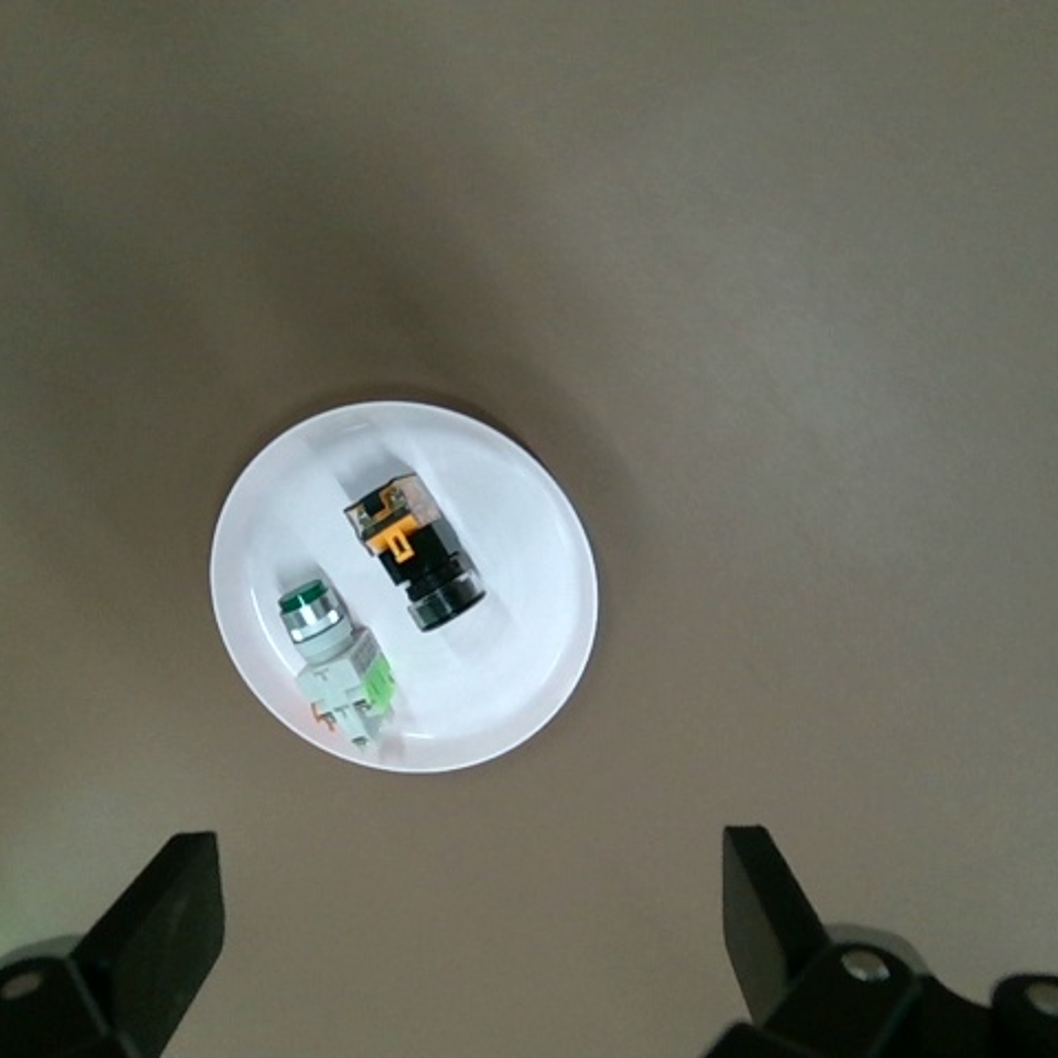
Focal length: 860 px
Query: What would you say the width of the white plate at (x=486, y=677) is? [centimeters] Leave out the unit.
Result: 18.1
